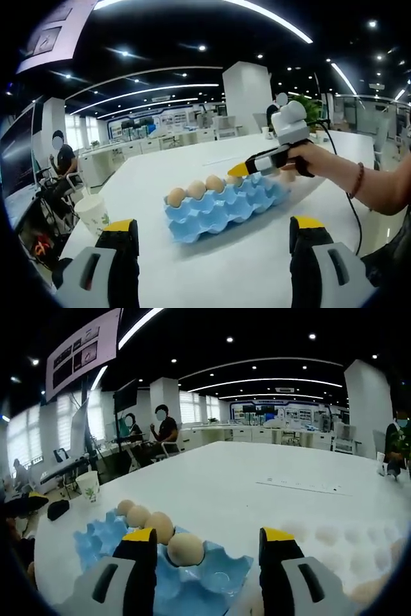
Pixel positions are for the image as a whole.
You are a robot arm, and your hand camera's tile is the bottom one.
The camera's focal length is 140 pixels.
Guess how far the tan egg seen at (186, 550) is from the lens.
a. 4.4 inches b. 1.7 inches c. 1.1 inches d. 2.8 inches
a. 4.4 inches
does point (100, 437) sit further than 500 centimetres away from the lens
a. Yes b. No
b. No
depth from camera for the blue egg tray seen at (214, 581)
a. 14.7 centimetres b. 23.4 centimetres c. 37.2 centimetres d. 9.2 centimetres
d. 9.2 centimetres
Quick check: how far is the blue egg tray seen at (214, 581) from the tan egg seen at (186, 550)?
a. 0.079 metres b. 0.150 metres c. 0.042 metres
c. 0.042 metres
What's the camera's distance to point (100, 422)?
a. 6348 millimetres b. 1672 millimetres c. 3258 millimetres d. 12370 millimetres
c. 3258 millimetres
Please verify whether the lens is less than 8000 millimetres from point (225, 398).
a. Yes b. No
a. Yes
